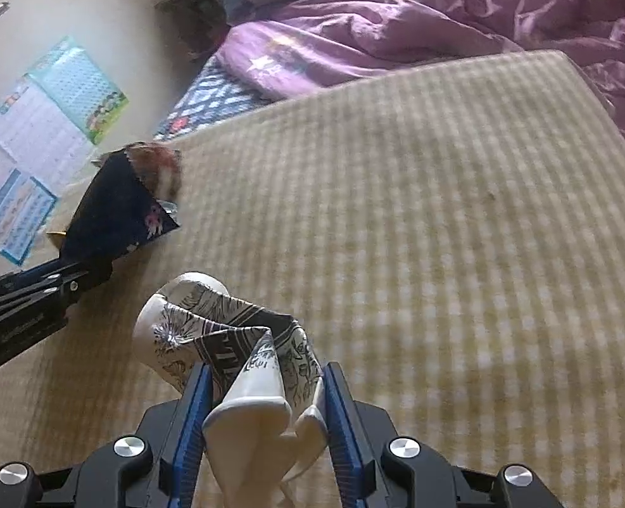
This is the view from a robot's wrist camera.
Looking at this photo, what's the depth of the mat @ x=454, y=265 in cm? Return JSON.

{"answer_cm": 16.5}

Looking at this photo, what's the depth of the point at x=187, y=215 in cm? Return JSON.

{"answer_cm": 26.4}

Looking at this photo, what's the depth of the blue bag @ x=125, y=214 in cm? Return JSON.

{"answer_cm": 21.7}

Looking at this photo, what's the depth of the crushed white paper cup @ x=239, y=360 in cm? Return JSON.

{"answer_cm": 11.4}

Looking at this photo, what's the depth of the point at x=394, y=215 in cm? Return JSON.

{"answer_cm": 19.4}

